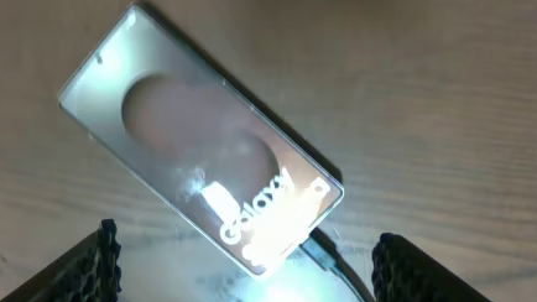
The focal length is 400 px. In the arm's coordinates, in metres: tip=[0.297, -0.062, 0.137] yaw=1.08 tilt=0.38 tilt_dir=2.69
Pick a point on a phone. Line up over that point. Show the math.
Phone: pixel (228, 165)
Where the gripper would land: (260, 154)
Error right in the image ≈ -0.018 m
Error up in the image ≈ -0.006 m
Image right, in the arm's axes = (cos(yaw), sin(yaw)) = (cos(1.08), sin(1.08)) = (0.471, 0.882)
Image up, in the arm's axes = (-sin(yaw), cos(yaw)) = (-0.882, 0.471)
Move = error right × image right + error up × image up = -0.018 × (0.471, 0.882) + (-0.006) × (-0.882, 0.471) = (-0.003, -0.019) m
New position = tip + move = (0.297, -0.062) + (-0.003, -0.019) = (0.294, -0.081) m
Distance to move = √((-0.003)² + (-0.019)²) = 0.019 m
Already lined up (within 0.02 m)? 0.019 < 0.02, so yes
